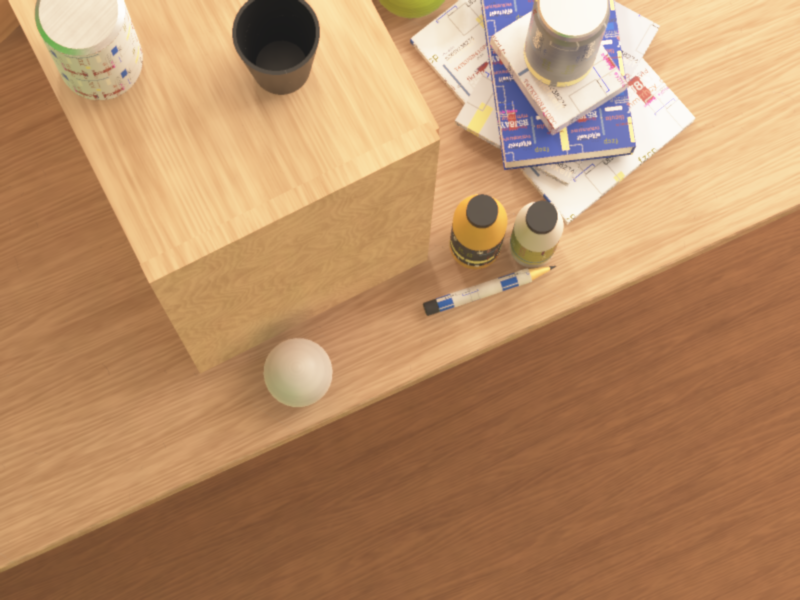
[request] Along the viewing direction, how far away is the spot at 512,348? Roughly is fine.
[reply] Approx. 2.8 m.
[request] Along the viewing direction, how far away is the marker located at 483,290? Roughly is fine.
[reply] Approx. 2.0 m.
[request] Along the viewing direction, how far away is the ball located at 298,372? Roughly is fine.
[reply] Approx. 2.0 m.
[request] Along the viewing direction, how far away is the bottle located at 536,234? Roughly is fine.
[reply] Approx. 1.9 m.
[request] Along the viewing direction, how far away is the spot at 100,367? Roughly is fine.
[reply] Approx. 2.0 m.
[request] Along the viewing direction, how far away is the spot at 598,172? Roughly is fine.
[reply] Approx. 2.0 m.
